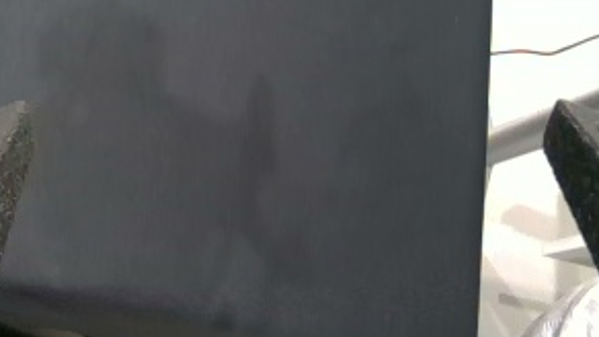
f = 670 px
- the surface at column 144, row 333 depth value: 34.5 cm
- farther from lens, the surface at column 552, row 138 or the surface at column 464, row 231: the surface at column 464, row 231
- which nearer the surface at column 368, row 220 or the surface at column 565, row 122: the surface at column 565, row 122
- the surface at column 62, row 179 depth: 31.7 cm
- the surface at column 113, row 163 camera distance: 32.8 cm
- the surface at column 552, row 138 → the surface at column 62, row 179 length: 24.9 cm
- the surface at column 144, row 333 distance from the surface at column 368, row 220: 13.6 cm
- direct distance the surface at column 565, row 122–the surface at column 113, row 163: 24.9 cm
